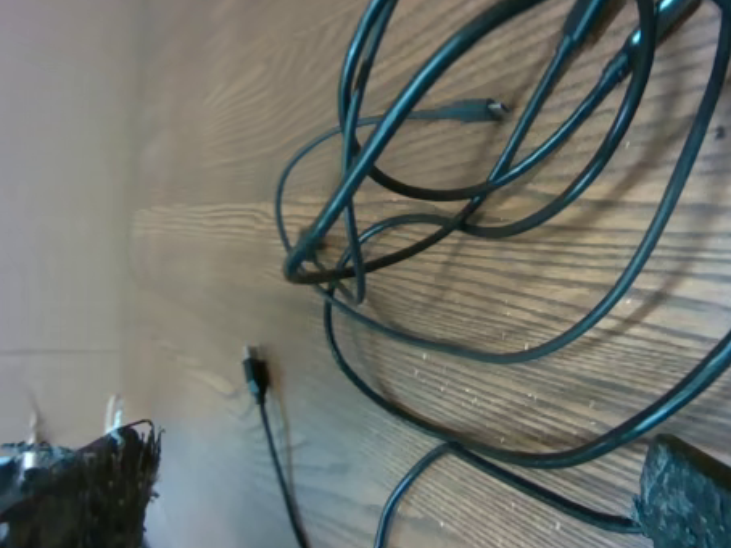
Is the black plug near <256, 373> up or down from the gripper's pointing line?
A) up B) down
B
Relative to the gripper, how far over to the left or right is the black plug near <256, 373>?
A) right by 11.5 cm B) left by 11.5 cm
B
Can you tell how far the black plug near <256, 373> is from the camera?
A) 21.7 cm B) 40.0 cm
B
